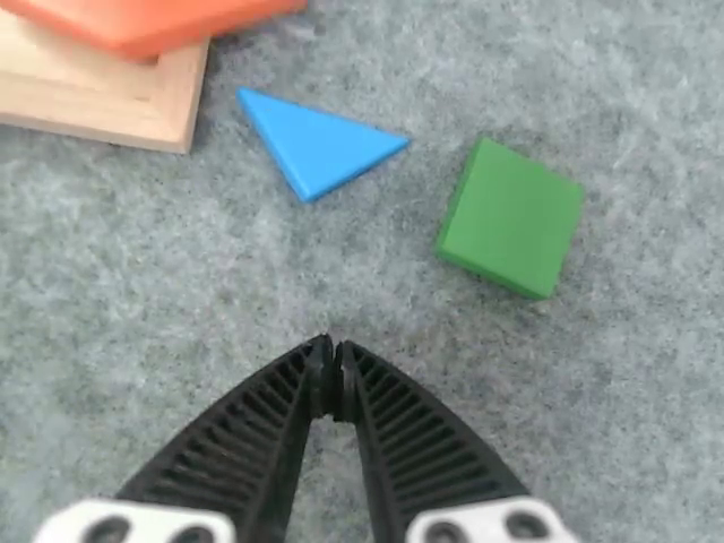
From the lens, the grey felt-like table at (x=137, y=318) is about 13 cm away.
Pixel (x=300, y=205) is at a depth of 14 cm.
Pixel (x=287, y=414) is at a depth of 10 cm.
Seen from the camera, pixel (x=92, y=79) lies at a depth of 13 cm.
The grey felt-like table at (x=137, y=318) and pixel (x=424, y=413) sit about 8 cm from each other.
